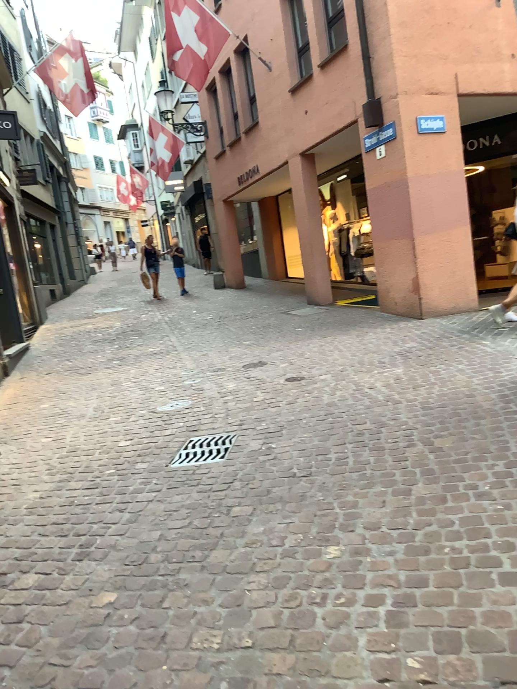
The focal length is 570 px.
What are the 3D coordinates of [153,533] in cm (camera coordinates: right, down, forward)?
(-50, 95, 278)

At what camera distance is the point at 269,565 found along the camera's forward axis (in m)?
2.33

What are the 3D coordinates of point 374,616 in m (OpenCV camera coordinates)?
(0.39, 0.94, 1.93)

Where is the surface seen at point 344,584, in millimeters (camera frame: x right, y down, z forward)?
(324, 917, 2129)

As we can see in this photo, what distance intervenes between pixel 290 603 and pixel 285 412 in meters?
2.35

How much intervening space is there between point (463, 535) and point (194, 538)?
46.5 inches

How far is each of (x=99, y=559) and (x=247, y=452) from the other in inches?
49.8

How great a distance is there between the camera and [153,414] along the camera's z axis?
15.8ft

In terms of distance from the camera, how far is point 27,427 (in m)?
4.82

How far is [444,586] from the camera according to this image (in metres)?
2.02

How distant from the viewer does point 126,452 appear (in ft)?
13.1

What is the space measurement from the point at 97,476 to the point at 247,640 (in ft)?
6.40

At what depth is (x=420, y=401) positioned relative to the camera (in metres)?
4.14

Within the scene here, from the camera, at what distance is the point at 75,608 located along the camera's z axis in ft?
7.48

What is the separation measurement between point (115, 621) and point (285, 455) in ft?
5.14

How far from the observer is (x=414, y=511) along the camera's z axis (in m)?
2.57

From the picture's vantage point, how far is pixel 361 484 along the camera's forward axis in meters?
2.93
